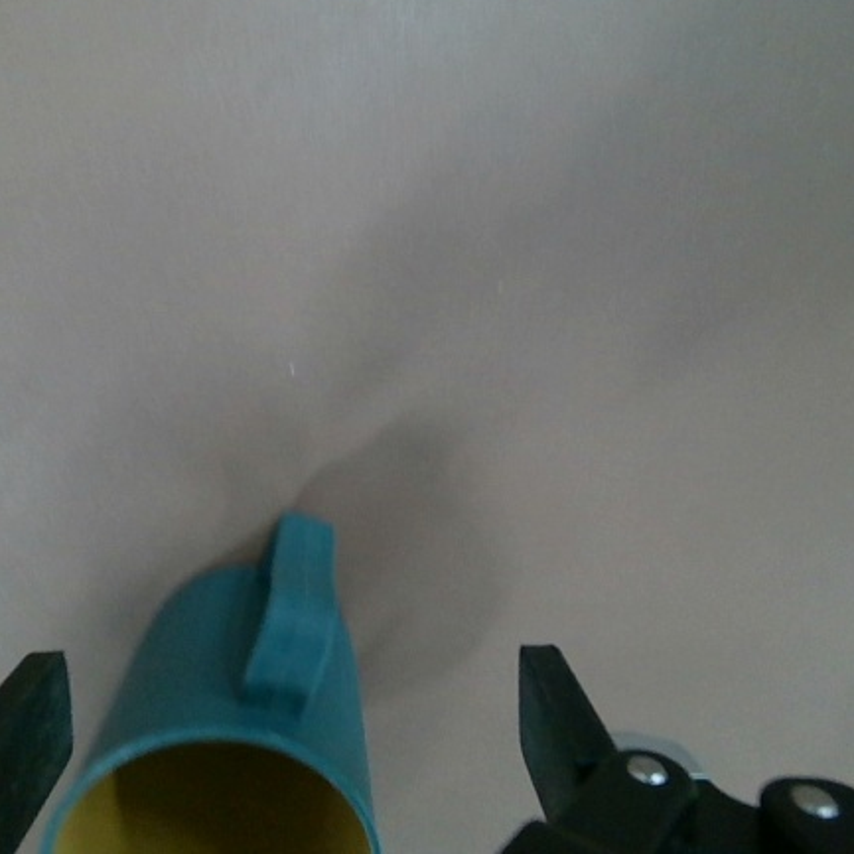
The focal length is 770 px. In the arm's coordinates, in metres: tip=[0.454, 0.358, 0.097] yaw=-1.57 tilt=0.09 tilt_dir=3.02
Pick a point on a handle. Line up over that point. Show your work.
Handle: pixel (290, 651)
Going straight down, the gripper lands at: (299, 630)
Gap right in the image ≈ -0.002 m
Gap up in the image ≈ -0.004 m
Image right, in the arm's axes = (cos(yaw), sin(yaw)) = (cos(-1.57), sin(-1.57)) = (0.001, -1.000)
Image up, in the arm's axes = (-sin(yaw), cos(yaw)) = (1.000, 0.001)
Move = gap right · image right + gap up · image up = -0.002 · (0.001, -1.000) + (-0.004) · (1.000, 0.001) = (-0.004, 0.002) m
Goal = tip + move = (0.454, 0.358) + (-0.004, 0.002) = (0.450, 0.360) m
Distance to move = √((-0.004)² + 0.002²) = 0.004 m
Lined up before moving (within 0.02 m)? 0.004 < 0.02, so yes
